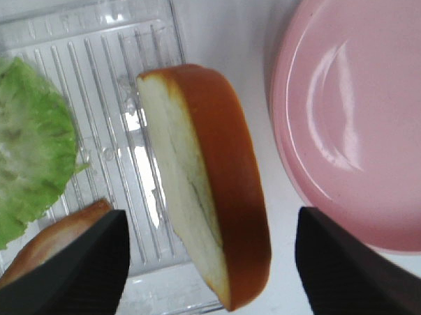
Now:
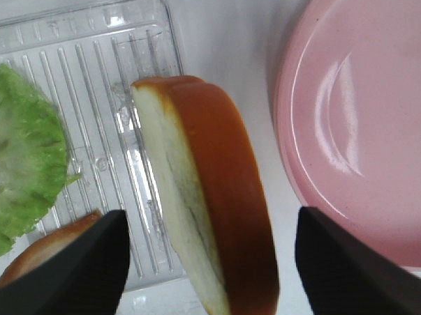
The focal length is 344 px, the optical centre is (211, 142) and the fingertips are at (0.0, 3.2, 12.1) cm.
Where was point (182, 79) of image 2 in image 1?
[186, 65]
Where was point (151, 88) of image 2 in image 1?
[156, 75]
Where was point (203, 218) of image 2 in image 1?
[204, 187]
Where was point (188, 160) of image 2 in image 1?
[191, 137]
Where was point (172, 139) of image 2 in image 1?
[176, 120]
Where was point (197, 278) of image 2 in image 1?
[198, 253]
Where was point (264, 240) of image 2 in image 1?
[259, 209]
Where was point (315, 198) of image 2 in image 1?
[309, 186]
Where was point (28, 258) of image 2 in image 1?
[39, 243]
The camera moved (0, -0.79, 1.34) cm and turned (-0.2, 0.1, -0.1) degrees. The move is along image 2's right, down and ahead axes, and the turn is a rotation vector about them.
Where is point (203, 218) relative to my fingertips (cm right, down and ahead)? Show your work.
Same point in image 1: (204, 187)
Lens distortion: small
Without the rotation = (204, 187) rotated by (0.2, -0.1, 0.1) degrees = (203, 186)
Shift in y = 186 - 218 = -32 px
Pixels from centre = 186 - 142 = 44 px
Depth = (focal length · move down - pixels from centre · move ahead) / shift = (344 · (-0.79) - 44 · 1.34) / (-32) = (-271.76 - 58.96) / (-32) = -330.72 / (-32) = 10.3 cm
Right of the camera = (x - centre x) · depth / focal length = (203 - 211) · 10.3 / 344 = -0.2 cm
Down from the camera = (y - centre y) · depth / focal length = (218 - 142) · 10.3 / 344 = 2.3 cm
Offset = (right, down, depth) - fingertips = (-0.2, 2.3, 10.3) - (0.0, 3.2, 12.1) = (-0.2, -0.9, -1.8) cm
Is that point where the fingertips would close? maybe
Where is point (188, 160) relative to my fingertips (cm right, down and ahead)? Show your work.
Same point in image 1: (191, 137)
Lens distortion: small
Without the rotation = (191, 137) rotated by (0.2, -0.1, 0.1) degrees = (190, 136)
Shift in y = 136 - 160 = -24 px
Pixels from centre = 136 - 142 = -6 px
Depth = (focal length · move down - pixels from centre · move ahead) / shift = (344 · (-0.79) - (-6) · 1.34) / (-24) = (-271.76 - (-8.04)) / (-24) = -263.72 / (-24) = 11.0 cm
Right of the camera = (x - centre x) · depth / focal length = (188 - 211) · 11.0 / 344 = -0.7 cm
Down from the camera = (y - centre y) · depth / focal length = (160 - 142) · 11.0 / 344 = 0.6 cm
Offset = (right, down, depth) - fingertips = (-0.7, 0.6, 11.0) - (0.0, 3.2, 12.1) = (-0.7, -2.6, -1.1) cm
Is that point where the fingertips would close? no
